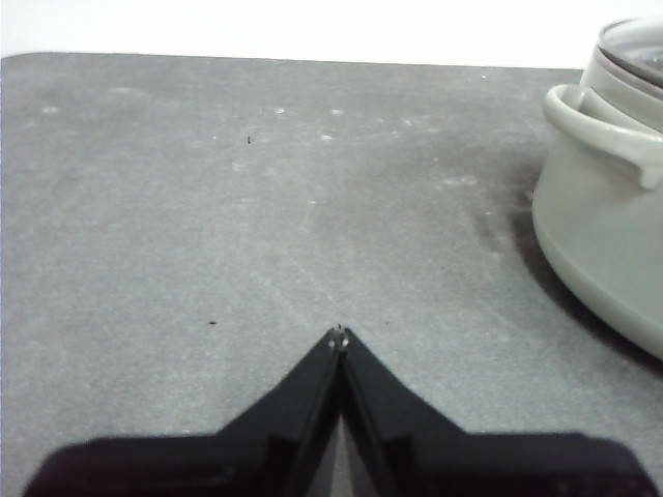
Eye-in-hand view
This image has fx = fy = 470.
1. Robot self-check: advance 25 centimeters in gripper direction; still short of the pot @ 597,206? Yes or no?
No.
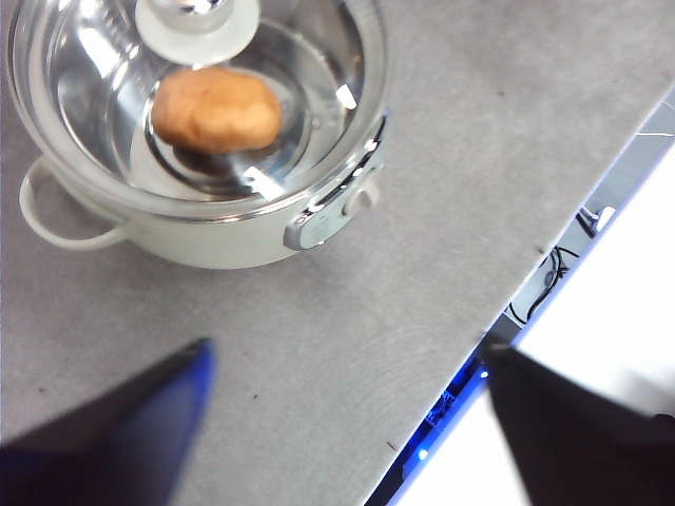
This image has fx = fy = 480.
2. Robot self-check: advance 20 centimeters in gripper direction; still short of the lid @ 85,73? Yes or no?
Yes.
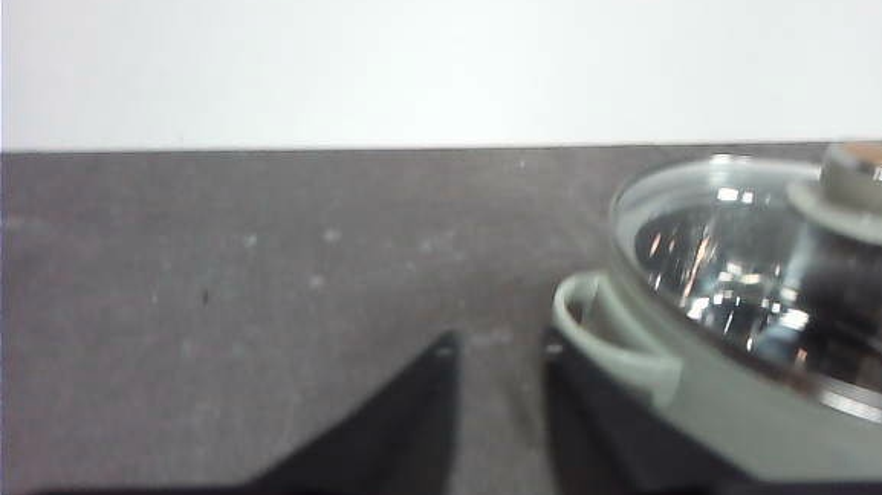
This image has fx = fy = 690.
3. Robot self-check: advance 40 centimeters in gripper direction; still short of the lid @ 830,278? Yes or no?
No.
